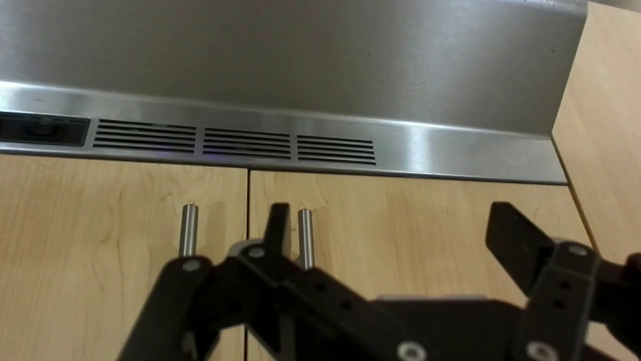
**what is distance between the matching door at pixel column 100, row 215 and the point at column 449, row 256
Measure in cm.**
Approx. 30.0 centimetres

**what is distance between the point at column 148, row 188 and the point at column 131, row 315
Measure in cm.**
Approx. 10.0 centimetres

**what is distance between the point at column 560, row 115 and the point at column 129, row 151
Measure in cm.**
Approx. 51.7 centimetres

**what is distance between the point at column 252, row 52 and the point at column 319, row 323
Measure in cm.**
Approx. 30.7 centimetres

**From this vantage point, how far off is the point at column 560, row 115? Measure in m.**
Approx. 0.490 metres

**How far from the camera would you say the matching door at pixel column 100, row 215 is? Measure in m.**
Approx. 0.283 metres

